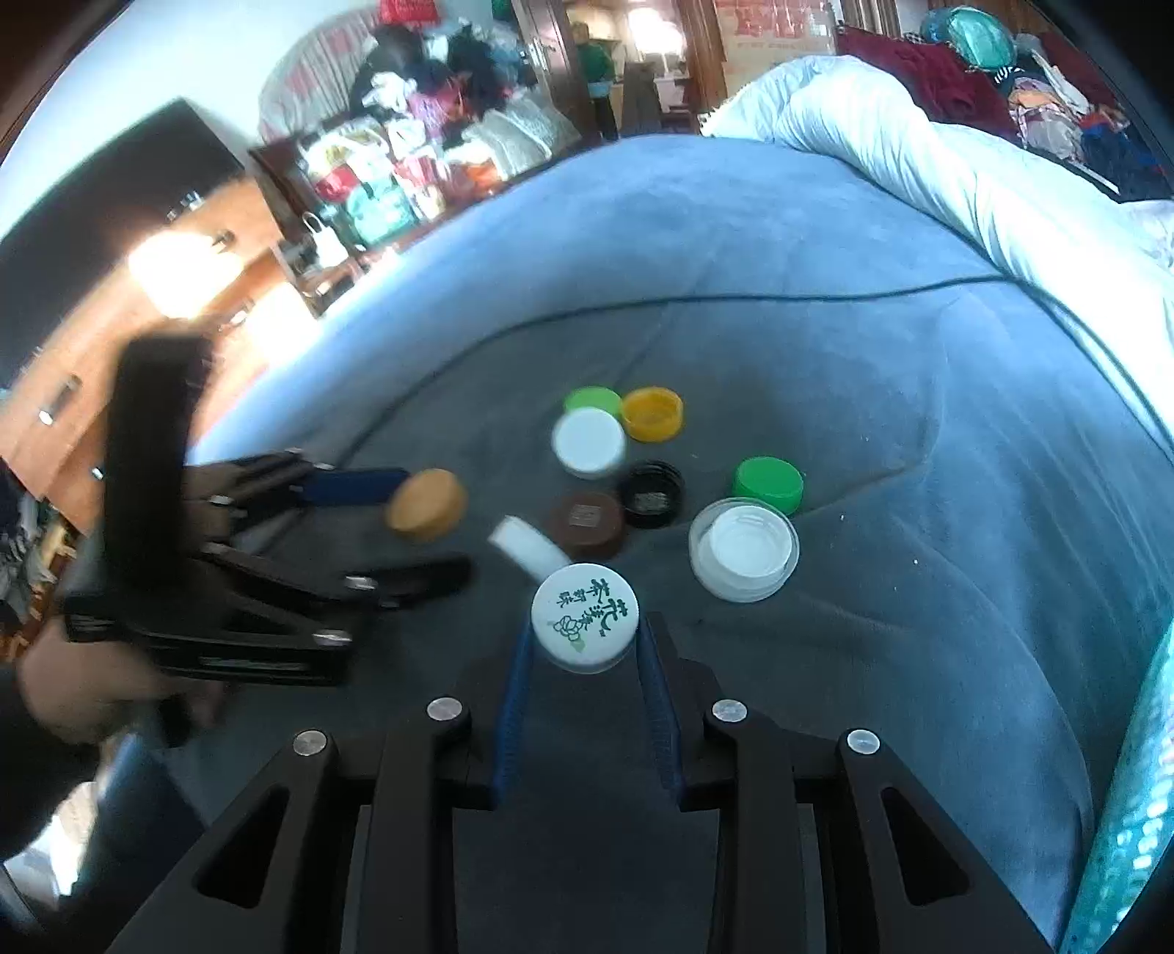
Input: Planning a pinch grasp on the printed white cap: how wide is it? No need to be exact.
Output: Roughly 0.03 m.
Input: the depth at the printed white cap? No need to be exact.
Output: Its depth is about 0.12 m.
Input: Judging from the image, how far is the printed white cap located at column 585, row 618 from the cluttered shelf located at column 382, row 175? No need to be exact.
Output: It comes to 1.45 m.
